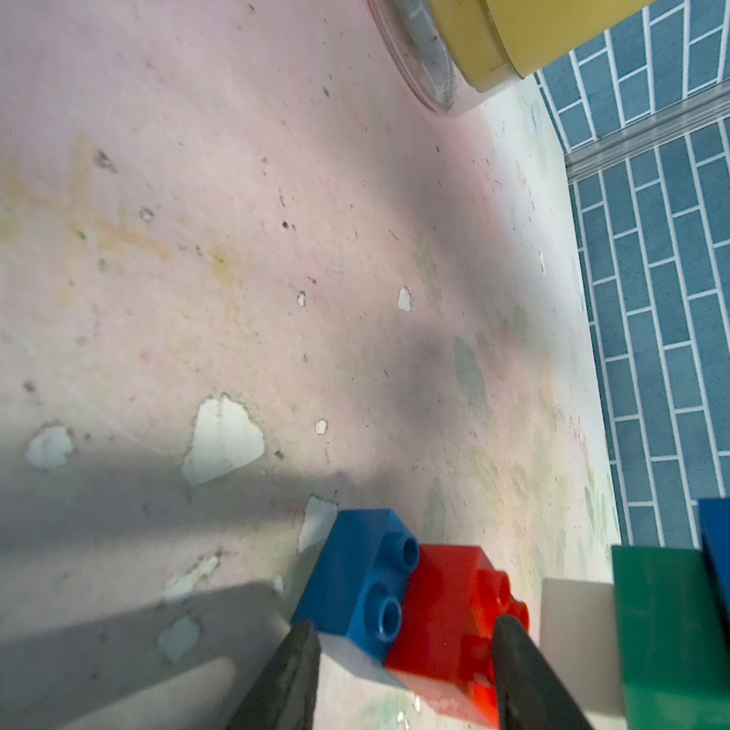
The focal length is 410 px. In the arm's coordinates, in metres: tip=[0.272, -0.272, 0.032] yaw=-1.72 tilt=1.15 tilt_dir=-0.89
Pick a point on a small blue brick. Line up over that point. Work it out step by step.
Small blue brick: pixel (358, 584)
Spot straight below the gripper: (404, 623)
Error right in the image ≈ -0.008 m
Error up in the image ≈ 0.008 m
Image right, in the arm's axes = (cos(yaw), sin(yaw)) = (cos(-1.72), sin(-1.72)) = (-0.149, -0.989)
Image up, in the arm's axes = (-sin(yaw), cos(yaw)) = (0.989, -0.149)
Move = error right · image right + error up · image up = -0.008 · (-0.149, -0.989) + 0.008 · (0.989, -0.149) = (0.009, 0.007) m
New position = tip + move = (0.272, -0.272) + (0.009, 0.007) = (0.281, -0.265) m
Length of the move = √(0.009² + 0.007²) = 0.011 m
Already lined up (within 0.02 m)? 0.011 < 0.02, so yes
